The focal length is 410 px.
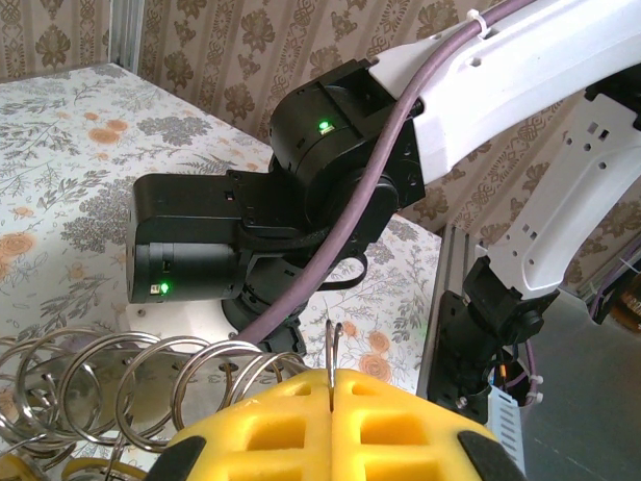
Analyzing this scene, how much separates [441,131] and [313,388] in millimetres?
160

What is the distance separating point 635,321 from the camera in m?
0.713

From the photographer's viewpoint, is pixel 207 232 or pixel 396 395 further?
pixel 207 232

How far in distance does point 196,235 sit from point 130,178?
0.394m

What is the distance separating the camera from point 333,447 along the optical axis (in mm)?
61

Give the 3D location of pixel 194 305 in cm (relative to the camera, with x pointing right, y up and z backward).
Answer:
(-9.3, -4.8, -29.7)

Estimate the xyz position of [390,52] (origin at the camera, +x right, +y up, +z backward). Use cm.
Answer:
(3.9, 10.3, -22.1)

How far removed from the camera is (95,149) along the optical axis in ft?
1.834

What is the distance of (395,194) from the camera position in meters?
0.203

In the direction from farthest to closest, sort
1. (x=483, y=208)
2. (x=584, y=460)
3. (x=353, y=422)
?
(x=483, y=208) > (x=584, y=460) > (x=353, y=422)

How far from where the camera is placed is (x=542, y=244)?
0.374 metres

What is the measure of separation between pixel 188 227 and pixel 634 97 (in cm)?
31.3

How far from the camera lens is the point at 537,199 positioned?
373 mm

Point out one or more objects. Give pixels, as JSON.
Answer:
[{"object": "keyring", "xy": [332, 349]}]

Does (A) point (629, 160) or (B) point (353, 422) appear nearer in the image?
(B) point (353, 422)

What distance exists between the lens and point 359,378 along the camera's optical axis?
0.275 feet

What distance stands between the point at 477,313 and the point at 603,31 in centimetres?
32.5

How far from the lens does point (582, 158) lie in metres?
0.327
